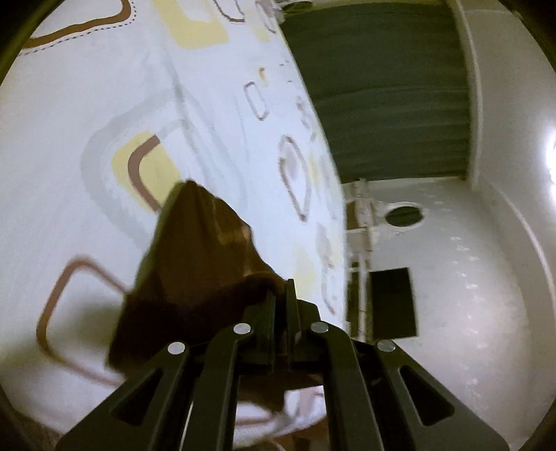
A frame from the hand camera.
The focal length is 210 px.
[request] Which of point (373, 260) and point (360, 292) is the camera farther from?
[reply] point (373, 260)
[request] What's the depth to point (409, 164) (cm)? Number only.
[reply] 283.6
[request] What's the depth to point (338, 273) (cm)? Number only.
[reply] 115.9
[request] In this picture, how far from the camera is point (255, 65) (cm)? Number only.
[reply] 51.3
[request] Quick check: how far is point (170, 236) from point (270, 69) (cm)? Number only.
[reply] 75.4
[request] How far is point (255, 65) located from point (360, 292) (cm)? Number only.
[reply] 216.7
